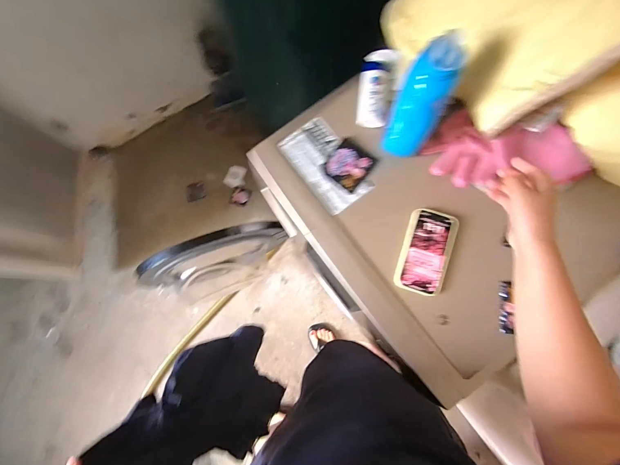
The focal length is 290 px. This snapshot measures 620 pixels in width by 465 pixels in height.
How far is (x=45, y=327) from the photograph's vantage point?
1221 mm

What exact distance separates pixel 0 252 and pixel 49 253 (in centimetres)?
15.5

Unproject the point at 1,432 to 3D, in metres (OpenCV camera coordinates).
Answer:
(-1.158, 0.749, 1.100)

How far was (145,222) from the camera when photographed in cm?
141.6

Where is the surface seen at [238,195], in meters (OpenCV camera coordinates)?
(-0.325, -0.167, 1.343)

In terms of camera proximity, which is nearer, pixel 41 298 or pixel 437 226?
pixel 437 226

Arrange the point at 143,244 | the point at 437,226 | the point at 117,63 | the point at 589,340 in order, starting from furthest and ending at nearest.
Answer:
the point at 143,244
the point at 117,63
the point at 437,226
the point at 589,340

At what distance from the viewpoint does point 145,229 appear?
4.652 ft

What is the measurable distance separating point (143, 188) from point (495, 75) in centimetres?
144.4

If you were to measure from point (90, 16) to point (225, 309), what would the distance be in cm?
124.2

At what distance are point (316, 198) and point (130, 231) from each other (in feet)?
3.911

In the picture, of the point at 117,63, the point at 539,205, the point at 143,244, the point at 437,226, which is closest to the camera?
the point at 539,205

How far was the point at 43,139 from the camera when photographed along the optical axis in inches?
42.44

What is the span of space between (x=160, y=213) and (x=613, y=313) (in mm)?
1575

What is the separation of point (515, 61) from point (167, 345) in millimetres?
1422

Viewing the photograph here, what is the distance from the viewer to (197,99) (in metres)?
1.411

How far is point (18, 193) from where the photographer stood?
1.019 meters

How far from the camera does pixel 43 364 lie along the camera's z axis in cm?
118.6

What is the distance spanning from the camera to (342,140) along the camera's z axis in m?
0.570

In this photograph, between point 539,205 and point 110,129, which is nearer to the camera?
point 539,205

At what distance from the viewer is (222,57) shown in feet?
3.402

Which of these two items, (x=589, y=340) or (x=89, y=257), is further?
(x=89, y=257)

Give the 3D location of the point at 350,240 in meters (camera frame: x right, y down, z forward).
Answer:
(0.075, 0.014, 0.549)
